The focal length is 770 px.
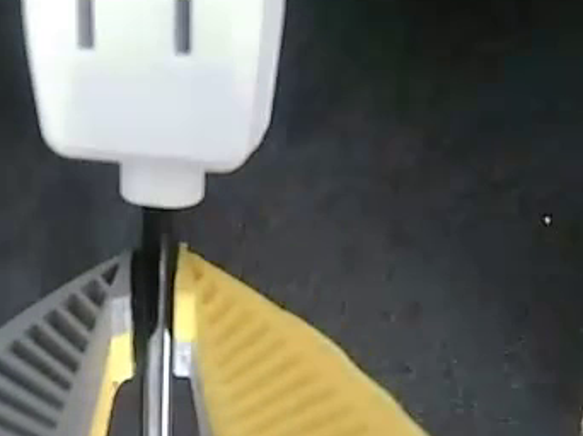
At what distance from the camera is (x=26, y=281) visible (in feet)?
0.48

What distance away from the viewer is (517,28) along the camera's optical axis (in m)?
0.15

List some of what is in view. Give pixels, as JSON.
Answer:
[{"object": "black cord", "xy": [155, 251]}]

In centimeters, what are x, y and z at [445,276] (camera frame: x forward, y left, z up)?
(18.4, -3.4, -1.3)

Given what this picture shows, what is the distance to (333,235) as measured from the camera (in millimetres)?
164

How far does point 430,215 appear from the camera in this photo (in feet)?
0.56

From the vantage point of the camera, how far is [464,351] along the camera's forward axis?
204 mm

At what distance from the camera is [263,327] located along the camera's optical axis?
0.11 m

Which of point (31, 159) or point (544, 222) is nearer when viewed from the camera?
point (31, 159)

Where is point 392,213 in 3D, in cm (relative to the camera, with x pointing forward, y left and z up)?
(16.6, -2.1, 0.1)

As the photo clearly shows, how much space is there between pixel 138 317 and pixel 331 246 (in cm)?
5.5

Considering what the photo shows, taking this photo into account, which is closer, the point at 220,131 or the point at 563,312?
the point at 220,131

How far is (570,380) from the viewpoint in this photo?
227 mm

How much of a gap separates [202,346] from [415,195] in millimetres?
72

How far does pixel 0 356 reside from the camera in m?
0.10

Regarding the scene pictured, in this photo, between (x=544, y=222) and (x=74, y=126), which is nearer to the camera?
(x=74, y=126)

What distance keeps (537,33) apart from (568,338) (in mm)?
96

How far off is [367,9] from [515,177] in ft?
0.19
